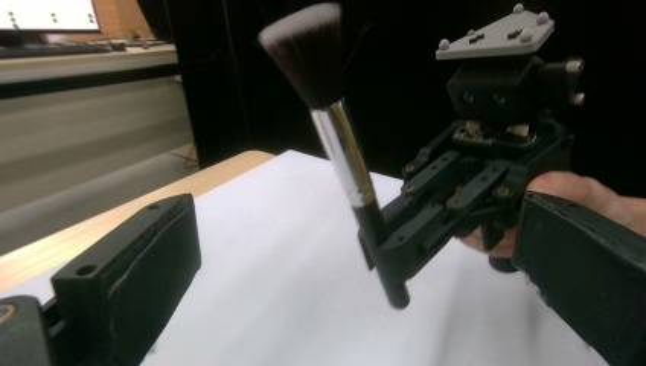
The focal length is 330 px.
How far into the scene is point <92, 171>, counting from the camera? No need to be exact.
Approximately 5 feet.
What distance is point <182, 40> from the camera at? No need to be exact.
4 feet, roughly.
point <179, 95> or point <34, 151> nearer to camera
The closer one is point <34, 151>.
Guess how far point <185, 66> is from the lens. No need to be exact.
Around 4 feet.
hey which is further back, point <183, 142> or point <243, 38>
Point <183, 142>, it's more distant.
Distance, point <34, 151> to point <185, 66>? No need to be exact.
I get 2 feet.
